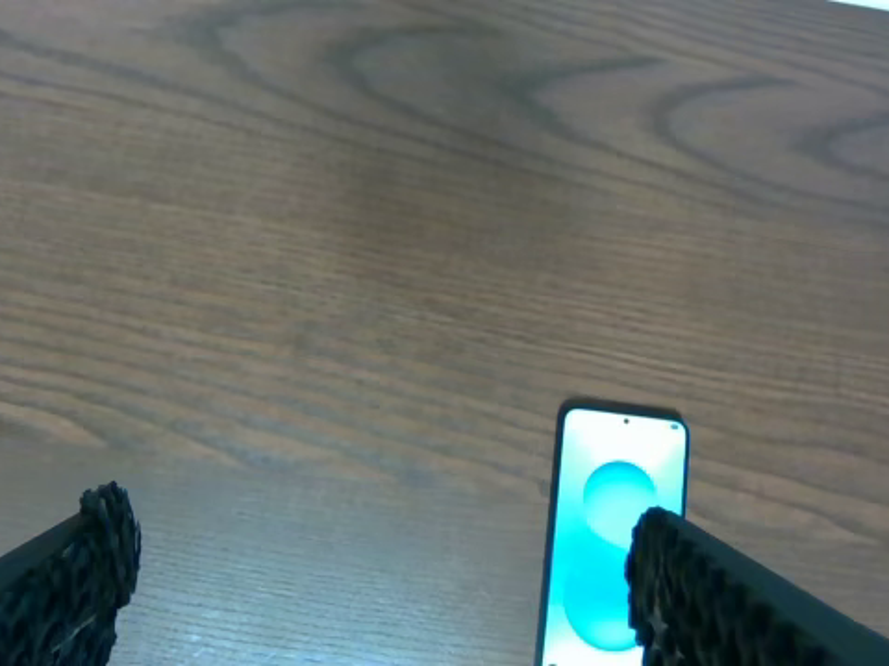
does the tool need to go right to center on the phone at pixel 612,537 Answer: Yes.
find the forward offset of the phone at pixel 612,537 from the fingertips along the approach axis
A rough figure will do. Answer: 18 cm.
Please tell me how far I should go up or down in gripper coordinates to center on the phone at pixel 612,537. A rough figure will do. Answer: Down 18 cm.
